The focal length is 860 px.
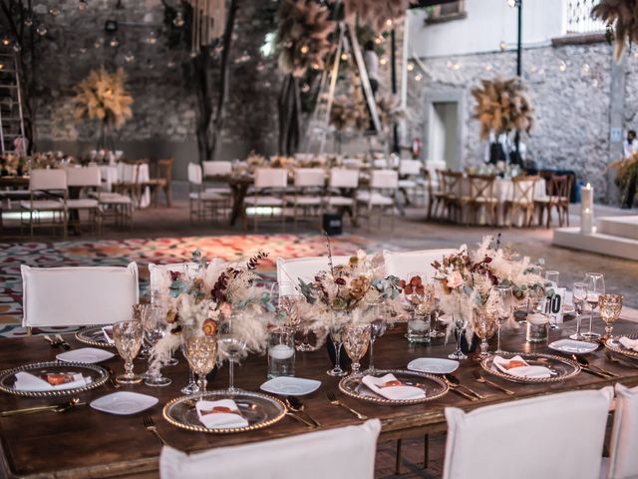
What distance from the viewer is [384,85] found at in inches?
793

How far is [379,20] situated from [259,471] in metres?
9.11

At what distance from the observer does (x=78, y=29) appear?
17844mm

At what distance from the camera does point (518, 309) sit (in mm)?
3793

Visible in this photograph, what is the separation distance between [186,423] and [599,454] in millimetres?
1045

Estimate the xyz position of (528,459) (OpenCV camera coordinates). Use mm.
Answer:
(489, 512, 2012)

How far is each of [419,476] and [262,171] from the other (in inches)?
324

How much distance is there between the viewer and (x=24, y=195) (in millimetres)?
11078

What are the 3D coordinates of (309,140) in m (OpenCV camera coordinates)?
(-0.20, -2.08, 18.14)

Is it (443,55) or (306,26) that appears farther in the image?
(443,55)

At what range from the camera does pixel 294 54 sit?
50.6 feet

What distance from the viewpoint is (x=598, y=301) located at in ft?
11.1

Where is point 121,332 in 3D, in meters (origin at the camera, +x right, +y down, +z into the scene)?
(-0.61, 0.29, 2.68)

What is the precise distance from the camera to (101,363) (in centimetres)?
286

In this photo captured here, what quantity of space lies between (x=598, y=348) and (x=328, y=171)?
9375mm

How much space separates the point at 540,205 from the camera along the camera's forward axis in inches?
524

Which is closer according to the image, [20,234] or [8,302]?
[8,302]

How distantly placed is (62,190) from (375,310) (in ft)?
27.9

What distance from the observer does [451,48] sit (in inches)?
795

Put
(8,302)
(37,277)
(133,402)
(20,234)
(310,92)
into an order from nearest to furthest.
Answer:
(133,402)
(37,277)
(8,302)
(20,234)
(310,92)

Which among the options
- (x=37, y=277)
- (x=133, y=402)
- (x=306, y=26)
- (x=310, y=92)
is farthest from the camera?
(x=310, y=92)

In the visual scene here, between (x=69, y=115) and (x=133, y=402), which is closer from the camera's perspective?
(x=133, y=402)

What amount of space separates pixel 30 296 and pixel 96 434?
5.33 feet
